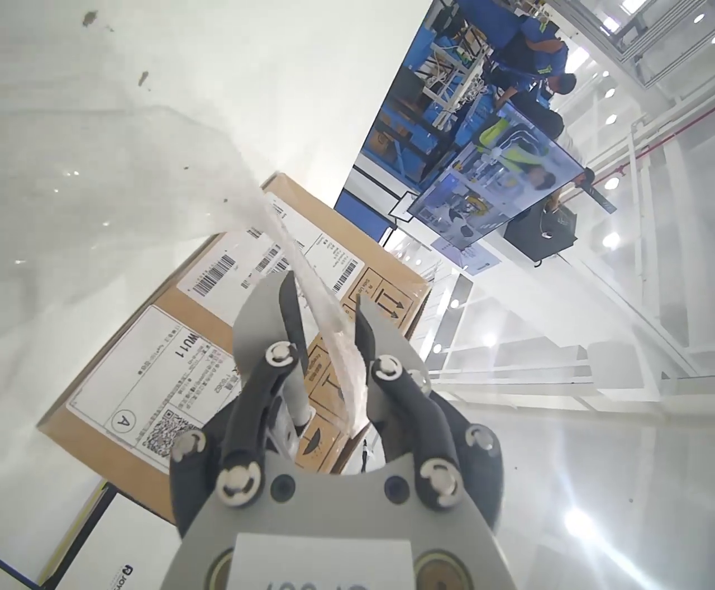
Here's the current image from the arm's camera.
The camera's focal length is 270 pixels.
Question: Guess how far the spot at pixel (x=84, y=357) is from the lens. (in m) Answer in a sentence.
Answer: In camera coordinates, the spot at pixel (x=84, y=357) has a depth of 0.14 metres.

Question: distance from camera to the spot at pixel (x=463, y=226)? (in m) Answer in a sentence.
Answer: From the viewpoint of this photo, the spot at pixel (x=463, y=226) is 2.85 metres away.

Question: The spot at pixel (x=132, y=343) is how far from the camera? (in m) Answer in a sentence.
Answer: The range from the camera to the spot at pixel (x=132, y=343) is 0.16 metres.

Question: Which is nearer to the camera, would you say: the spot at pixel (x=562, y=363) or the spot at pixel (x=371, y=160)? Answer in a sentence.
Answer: Of the two, the spot at pixel (x=562, y=363) and the spot at pixel (x=371, y=160), the one nearest the camera is the spot at pixel (x=371, y=160).

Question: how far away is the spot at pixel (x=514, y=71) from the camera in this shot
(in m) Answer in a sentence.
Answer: Measured from the camera, the spot at pixel (x=514, y=71) is 2.37 metres away.

